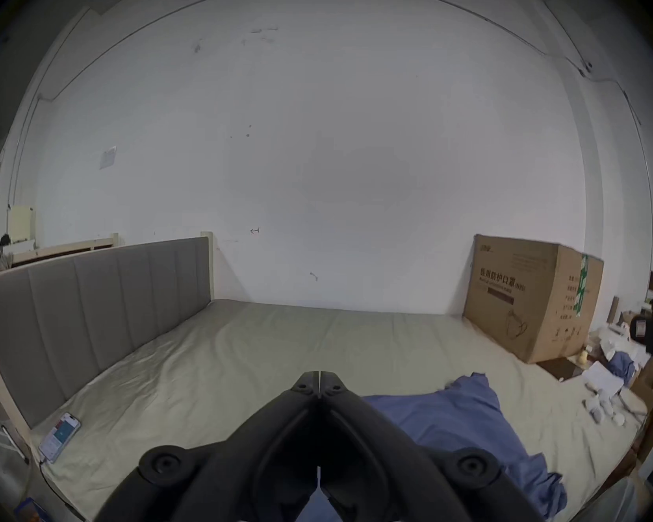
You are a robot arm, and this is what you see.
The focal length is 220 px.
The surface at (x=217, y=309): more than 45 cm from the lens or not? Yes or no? Yes.
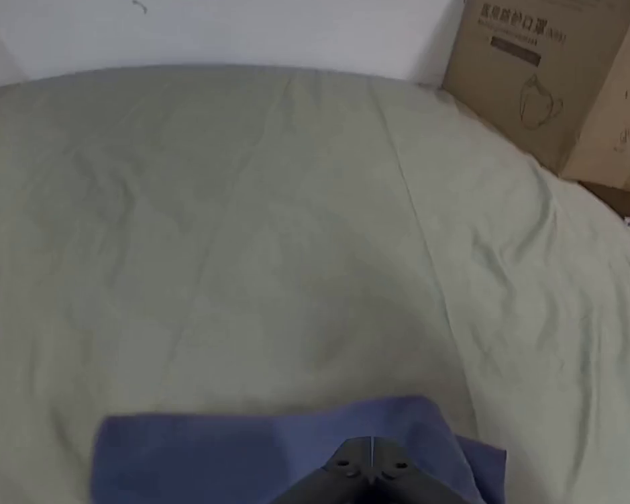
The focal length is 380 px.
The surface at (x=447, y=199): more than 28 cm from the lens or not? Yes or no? Yes.
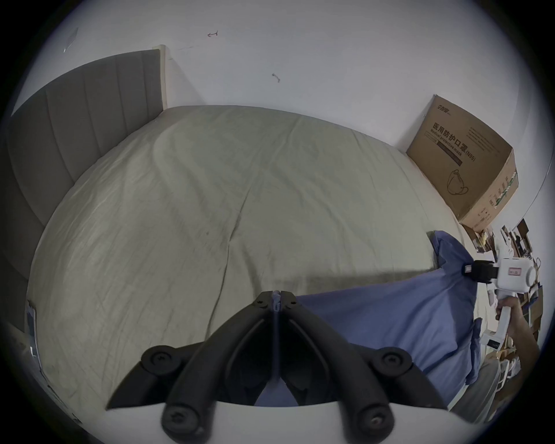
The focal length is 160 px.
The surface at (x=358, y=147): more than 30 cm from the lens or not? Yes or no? Yes.
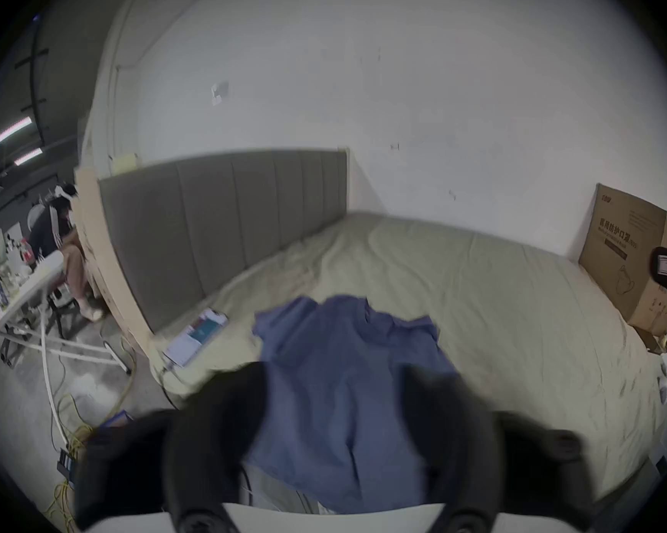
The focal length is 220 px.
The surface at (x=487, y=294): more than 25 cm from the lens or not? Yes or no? Yes.
